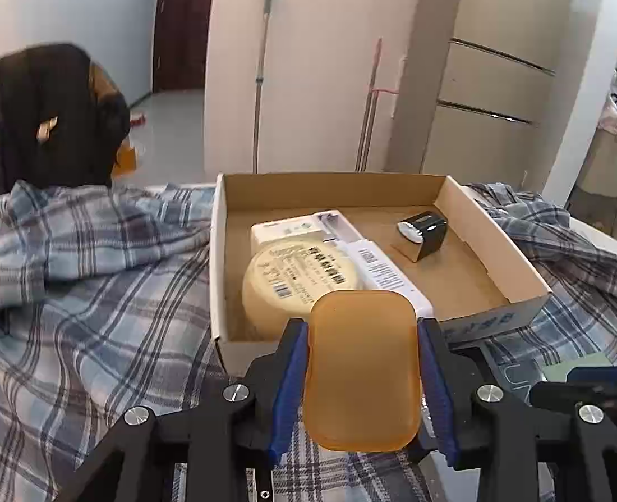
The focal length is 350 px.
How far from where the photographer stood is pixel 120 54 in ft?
8.57

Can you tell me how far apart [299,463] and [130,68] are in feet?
12.81

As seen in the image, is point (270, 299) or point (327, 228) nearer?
point (270, 299)

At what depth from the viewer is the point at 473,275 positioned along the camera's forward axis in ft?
0.93

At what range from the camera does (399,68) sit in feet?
4.78

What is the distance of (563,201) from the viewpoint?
1.52 metres

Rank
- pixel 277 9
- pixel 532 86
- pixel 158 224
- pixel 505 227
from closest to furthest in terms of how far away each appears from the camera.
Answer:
pixel 158 224
pixel 505 227
pixel 532 86
pixel 277 9

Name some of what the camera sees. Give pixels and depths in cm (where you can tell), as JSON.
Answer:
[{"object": "long white pack", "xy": [363, 252], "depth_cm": 27.0}, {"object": "dark chair", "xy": [49, 112]}, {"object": "round cream tin", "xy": [296, 286], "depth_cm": 19.1}, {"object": "orange translucent case", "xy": [360, 376], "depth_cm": 11.5}, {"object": "open cardboard box", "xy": [330, 181], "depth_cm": 32.7}]

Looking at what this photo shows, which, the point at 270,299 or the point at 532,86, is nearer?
the point at 270,299

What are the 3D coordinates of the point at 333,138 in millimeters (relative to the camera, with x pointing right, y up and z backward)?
(115, 560, -1655)

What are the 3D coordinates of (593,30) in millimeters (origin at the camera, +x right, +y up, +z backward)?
(1267, 1035, -925)

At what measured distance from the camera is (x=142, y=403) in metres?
0.17

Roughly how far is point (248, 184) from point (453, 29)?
110.8 cm

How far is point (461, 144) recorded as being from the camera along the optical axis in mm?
1228

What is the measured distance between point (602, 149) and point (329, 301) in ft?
6.66

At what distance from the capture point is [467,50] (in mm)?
992

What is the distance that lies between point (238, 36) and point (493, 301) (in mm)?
1548

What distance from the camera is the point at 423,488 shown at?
14.1 cm
